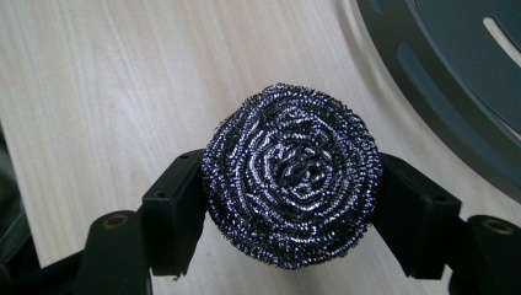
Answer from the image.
Edge to edge, how wide is the round steel wool scourer? -> The round steel wool scourer: about 5.3 centimeters.
Tell me the distance from the viewpoint to the round steel wool scourer. -> Somewhere near 7.8 centimeters.
